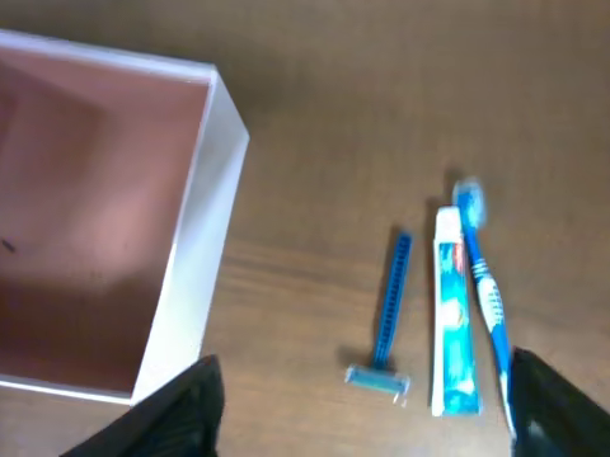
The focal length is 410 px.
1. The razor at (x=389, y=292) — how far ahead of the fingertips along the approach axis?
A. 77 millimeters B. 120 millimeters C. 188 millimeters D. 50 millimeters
C
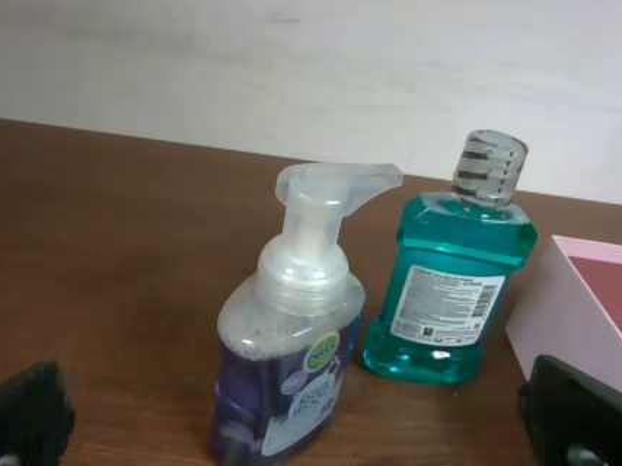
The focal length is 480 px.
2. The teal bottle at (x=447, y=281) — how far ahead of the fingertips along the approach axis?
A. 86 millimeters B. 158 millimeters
B
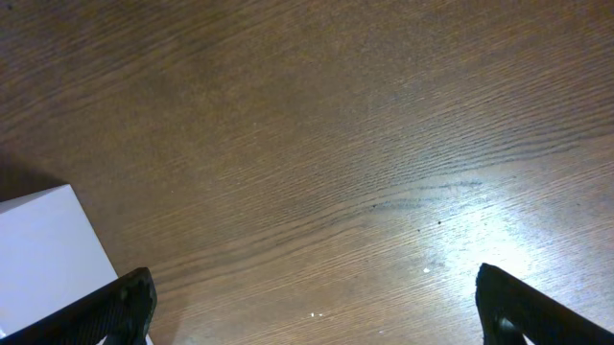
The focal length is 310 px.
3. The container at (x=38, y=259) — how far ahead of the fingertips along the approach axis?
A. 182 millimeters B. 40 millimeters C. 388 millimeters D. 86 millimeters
D
